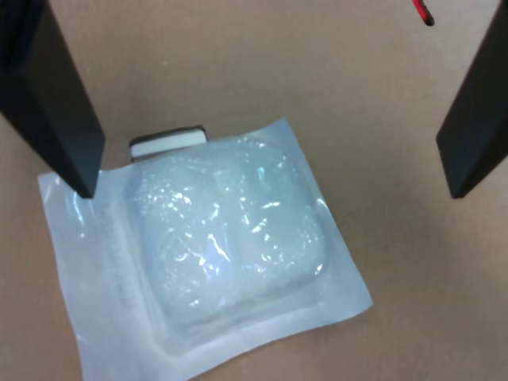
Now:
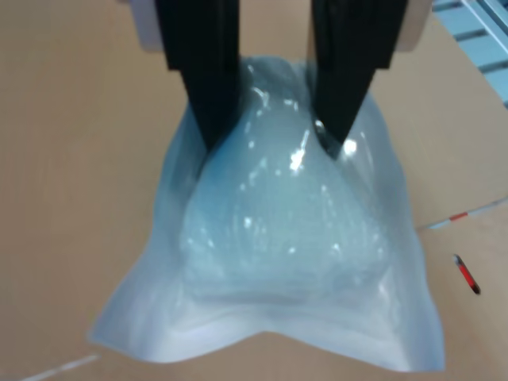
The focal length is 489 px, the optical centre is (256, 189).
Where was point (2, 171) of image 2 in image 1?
out of view
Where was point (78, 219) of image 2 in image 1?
out of view
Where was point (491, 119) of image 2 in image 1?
out of view
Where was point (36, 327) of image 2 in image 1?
out of view
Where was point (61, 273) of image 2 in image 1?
out of view
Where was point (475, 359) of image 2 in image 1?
[422, 98]
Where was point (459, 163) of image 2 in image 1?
out of view
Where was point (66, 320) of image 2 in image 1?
out of view
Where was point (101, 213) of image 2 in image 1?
out of view
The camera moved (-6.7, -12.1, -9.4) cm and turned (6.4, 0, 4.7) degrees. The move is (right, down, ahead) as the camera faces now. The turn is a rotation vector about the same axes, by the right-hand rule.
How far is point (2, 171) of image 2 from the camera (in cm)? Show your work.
Same point in image 1: out of view, so can't triangulate
Estimated depth ≈ 32.9 cm
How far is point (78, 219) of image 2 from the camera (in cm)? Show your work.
Same point in image 1: out of view, so can't triangulate
Estimated depth ≈ 31.6 cm
